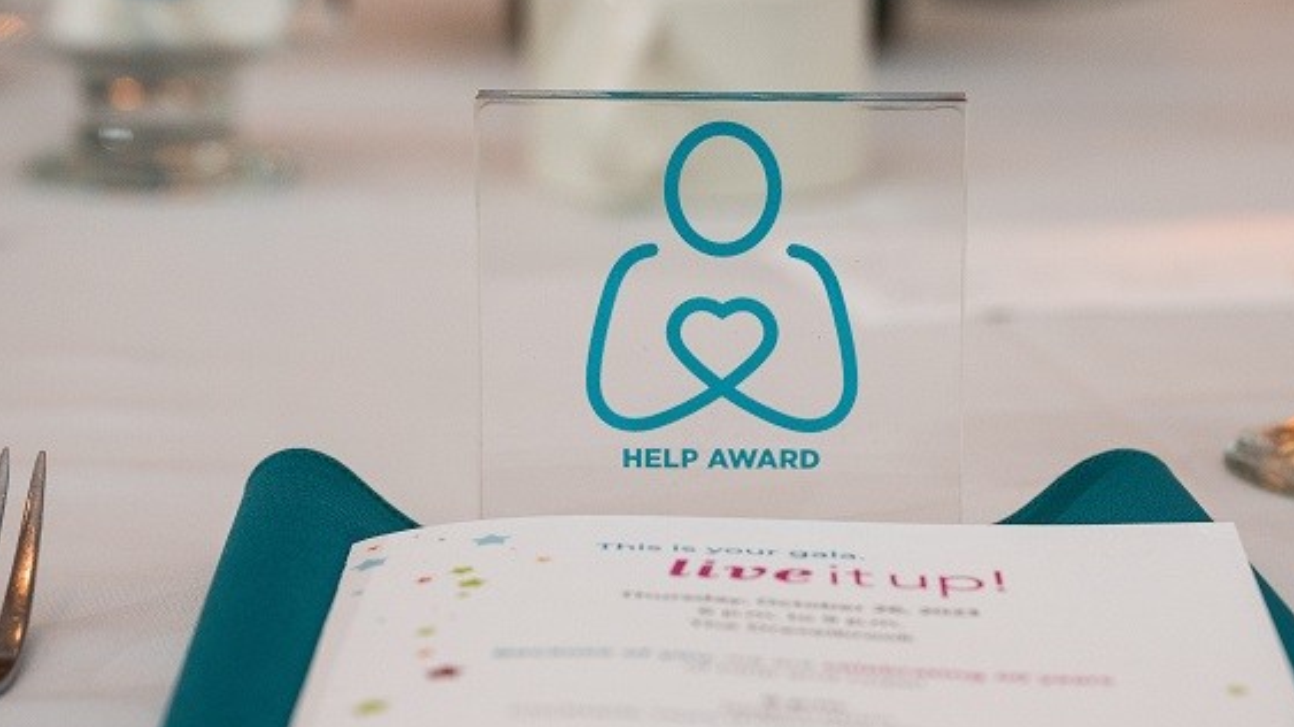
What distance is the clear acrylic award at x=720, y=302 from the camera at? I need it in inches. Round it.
23in
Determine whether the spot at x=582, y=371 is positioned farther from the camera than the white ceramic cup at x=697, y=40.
no
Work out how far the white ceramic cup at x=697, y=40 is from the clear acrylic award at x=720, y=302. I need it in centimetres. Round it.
29cm
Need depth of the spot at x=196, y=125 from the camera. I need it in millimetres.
913mm
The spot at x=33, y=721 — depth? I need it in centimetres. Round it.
53cm
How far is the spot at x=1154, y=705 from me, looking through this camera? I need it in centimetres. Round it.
50cm
